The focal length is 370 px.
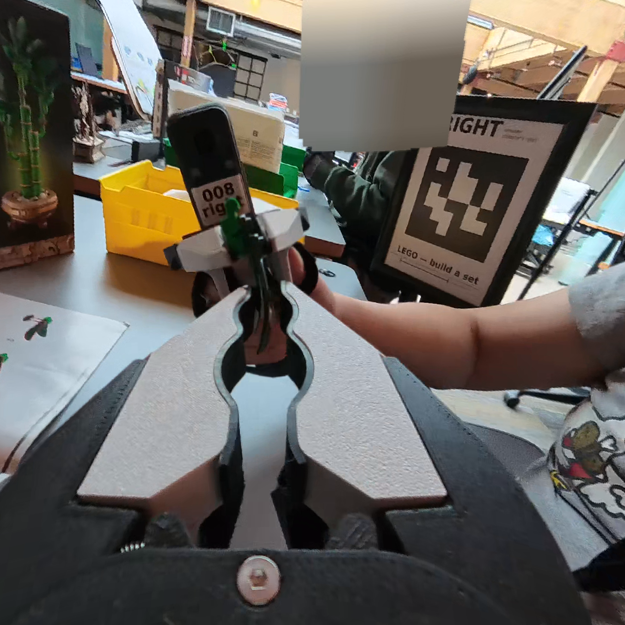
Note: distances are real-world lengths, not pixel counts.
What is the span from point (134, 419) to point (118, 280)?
0.44 m

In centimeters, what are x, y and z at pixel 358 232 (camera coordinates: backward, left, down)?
(-109.4, -11.6, -22.7)

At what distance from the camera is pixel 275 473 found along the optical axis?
27.9 centimetres

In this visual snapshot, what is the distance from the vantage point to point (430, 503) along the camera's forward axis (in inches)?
2.58

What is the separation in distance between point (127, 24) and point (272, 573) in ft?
5.39

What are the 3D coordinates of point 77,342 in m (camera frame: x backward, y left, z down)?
(-0.330, 0.227, 0.029)

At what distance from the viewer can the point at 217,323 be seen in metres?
0.11

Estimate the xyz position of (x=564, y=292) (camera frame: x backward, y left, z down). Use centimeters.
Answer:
(-41.9, -25.2, -2.0)

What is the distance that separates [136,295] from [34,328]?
5.04 inches

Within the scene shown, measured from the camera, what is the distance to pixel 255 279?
0.14 metres

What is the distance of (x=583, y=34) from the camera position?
218.69 inches

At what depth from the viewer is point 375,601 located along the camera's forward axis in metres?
0.05

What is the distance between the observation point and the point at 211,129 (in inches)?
10.02

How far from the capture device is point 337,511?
69 mm

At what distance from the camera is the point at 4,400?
246mm

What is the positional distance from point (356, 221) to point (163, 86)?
67.5 cm

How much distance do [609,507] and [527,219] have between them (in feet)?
1.28

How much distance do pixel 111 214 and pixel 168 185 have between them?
0.20 meters
